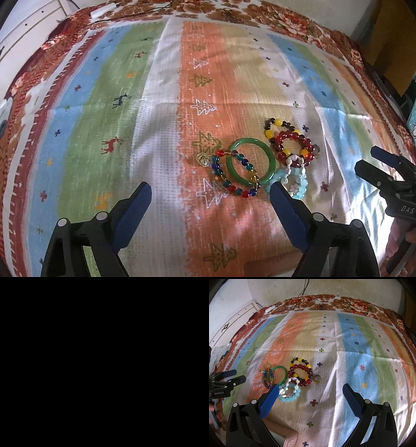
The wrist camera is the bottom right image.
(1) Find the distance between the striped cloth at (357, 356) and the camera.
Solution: 235 mm
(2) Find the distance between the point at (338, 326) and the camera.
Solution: 355 mm
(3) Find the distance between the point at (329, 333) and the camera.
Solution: 327 mm
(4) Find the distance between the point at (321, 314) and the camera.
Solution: 458 mm
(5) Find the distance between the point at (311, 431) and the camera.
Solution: 133 mm
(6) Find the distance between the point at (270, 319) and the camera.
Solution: 540 mm
